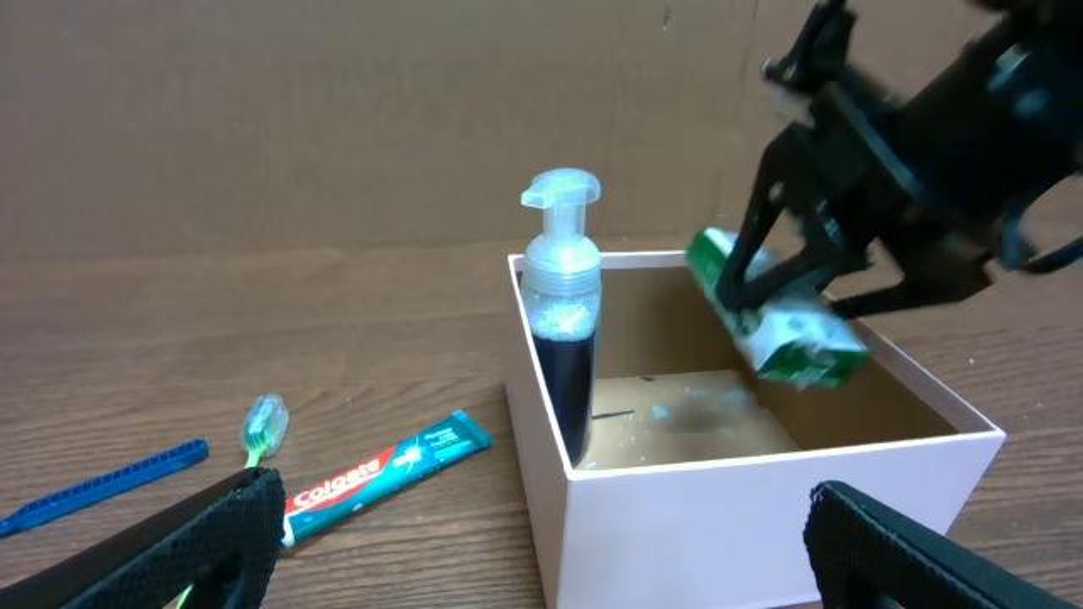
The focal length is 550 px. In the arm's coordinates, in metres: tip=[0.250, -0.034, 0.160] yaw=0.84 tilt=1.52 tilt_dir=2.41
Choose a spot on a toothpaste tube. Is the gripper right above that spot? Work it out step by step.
Toothpaste tube: at (430, 450)
Spot straight below the gripper: below the picture
Offset right in the picture ≈ -0.057 m
Offset up in the picture ≈ 0.171 m
Picture right, in the arm's axes = (cos(yaw), sin(yaw)) = (cos(0.84), sin(0.84)) = (0.667, 0.745)
Picture up, in the arm's axes = (-sin(yaw), cos(yaw)) = (-0.745, 0.667)
Move = offset right * picture right + offset up * picture up = -0.057 * (0.667, 0.745) + 0.171 * (-0.745, 0.667) = (-0.165, 0.072) m
Goal = tip + move = (0.250, -0.034) + (-0.165, 0.072) = (0.085, 0.038) m
Length of the move = sqrt((-0.165)^2 + 0.072^2) = 0.180 m
Lined up (within 0.02 m)? 0.180 >= 0.02, so no
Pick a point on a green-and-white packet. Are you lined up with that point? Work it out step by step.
Green-and-white packet: at (799, 344)
Spot straight below the gripper: below the picture
Offset right in the picture ≈ 0.116 m
Offset up in the picture ≈ 0.135 m
Picture right, in the arm's axes = (cos(yaw), sin(yaw)) = (cos(0.84), sin(0.84)) = (0.667, 0.745)
Picture up, in the arm's axes = (-sin(yaw), cos(yaw)) = (-0.745, 0.667)
Move = offset right * picture right + offset up * picture up = 0.116 * (0.667, 0.745) + 0.135 * (-0.745, 0.667) = (-0.023, 0.176) m
Goal = tip + move = (0.250, -0.034) + (-0.023, 0.176) = (0.227, 0.142) m
Length of the move = sqrt((-0.023)^2 + 0.176^2) = 0.177 m
Lined up (within 0.02 m)? 0.177 >= 0.02, so no
